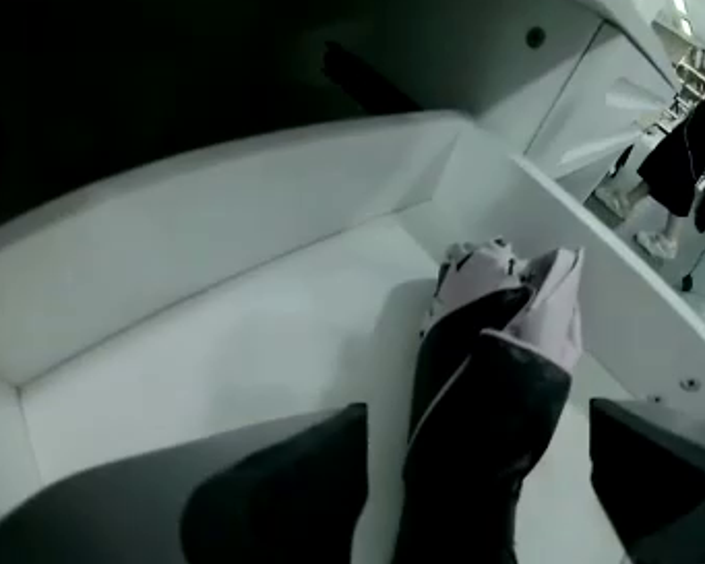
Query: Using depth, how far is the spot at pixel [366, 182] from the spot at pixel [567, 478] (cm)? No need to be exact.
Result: Estimated: 22 cm.
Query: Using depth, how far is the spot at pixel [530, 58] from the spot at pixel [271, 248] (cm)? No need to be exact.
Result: Estimated: 22 cm.
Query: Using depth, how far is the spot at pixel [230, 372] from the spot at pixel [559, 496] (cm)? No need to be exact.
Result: Estimated: 19 cm.
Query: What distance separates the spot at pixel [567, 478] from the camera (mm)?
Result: 136 mm, roughly.
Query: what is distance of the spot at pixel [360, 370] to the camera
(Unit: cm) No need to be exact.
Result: It's about 18 cm away.
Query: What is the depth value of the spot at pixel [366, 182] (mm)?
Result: Roughly 206 mm from the viewpoint.
